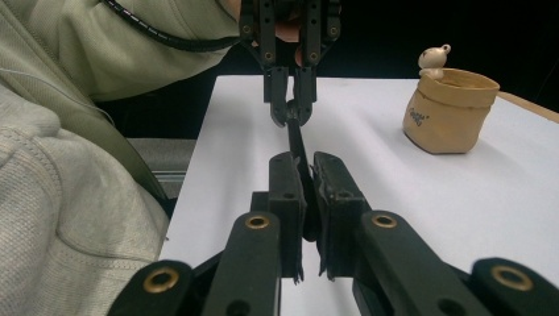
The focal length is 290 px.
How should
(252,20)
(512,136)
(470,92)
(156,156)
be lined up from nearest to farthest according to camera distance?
(252,20) < (470,92) < (512,136) < (156,156)

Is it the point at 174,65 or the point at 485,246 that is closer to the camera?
the point at 485,246

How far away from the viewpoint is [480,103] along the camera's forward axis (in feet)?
0.916

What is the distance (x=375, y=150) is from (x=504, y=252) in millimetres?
148

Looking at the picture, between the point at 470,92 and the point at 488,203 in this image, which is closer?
the point at 488,203

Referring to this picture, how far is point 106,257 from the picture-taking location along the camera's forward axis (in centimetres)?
19.2

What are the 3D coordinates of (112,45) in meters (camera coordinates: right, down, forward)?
(-0.181, -0.124, 0.310)

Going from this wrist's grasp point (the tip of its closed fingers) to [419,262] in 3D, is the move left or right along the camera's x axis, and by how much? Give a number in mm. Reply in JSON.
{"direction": "right", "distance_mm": 19}

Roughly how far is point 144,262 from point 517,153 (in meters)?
0.396

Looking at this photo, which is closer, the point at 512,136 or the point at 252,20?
the point at 252,20

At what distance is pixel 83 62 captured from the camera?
0.326 metres

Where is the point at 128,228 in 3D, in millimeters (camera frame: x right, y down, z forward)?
(-113, 52, 214)

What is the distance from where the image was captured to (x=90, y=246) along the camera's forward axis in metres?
0.191

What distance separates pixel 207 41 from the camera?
0.297 meters

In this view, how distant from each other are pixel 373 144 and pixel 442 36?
974 mm

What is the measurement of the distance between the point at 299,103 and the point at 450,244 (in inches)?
5.73

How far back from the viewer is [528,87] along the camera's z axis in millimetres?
1194

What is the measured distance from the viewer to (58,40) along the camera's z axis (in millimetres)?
305

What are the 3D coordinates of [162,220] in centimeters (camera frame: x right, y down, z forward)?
(-11.0, 5.9, 27.1)

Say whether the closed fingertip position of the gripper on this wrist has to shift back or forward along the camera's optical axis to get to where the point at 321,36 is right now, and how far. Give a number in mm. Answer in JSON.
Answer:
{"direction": "forward", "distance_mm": 80}

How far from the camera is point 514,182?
0.273 meters

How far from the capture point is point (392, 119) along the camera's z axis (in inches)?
15.48

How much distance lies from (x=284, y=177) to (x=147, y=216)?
182mm

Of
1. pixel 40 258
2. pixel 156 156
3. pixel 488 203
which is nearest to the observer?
pixel 40 258

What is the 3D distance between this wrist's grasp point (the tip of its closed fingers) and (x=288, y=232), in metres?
0.037

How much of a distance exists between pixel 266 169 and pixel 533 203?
235mm

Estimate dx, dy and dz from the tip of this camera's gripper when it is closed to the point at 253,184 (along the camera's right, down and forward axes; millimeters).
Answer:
(-31, 15, 138)
